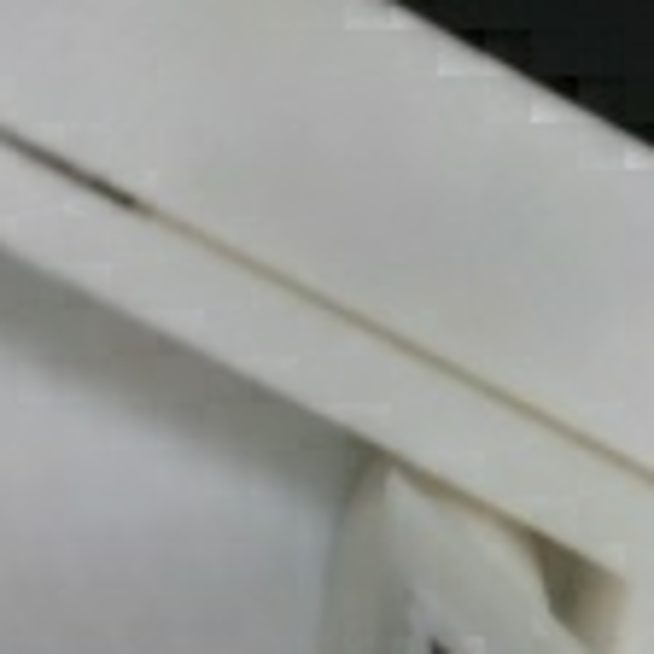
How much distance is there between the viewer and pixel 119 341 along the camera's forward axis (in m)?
0.140

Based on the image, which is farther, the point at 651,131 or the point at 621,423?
the point at 651,131

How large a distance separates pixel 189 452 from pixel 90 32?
4.3cm

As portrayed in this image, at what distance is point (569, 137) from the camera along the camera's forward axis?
0.350 feet

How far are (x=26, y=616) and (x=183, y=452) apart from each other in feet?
0.093

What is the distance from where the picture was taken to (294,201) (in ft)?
0.362

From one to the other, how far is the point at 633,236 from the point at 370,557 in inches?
1.50

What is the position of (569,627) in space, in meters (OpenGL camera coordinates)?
(0.032, -0.022, -0.118)

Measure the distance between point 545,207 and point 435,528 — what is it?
0.026m

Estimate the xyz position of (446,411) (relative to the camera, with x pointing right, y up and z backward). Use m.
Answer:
(0.015, -0.006, -0.111)

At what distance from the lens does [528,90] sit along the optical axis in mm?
107

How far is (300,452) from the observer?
0.140 meters

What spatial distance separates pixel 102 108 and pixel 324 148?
0.99 inches

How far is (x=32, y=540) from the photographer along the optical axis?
5.69 inches

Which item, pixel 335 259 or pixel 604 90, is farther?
pixel 604 90

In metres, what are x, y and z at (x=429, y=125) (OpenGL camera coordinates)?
(0.012, 0.013, -0.108)

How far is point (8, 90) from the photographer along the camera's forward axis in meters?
0.111

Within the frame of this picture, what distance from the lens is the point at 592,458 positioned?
110 millimetres

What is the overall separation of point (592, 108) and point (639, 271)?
1.08 inches

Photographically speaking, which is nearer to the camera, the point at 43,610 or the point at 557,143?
the point at 557,143

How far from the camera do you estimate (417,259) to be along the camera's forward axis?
0.110 metres
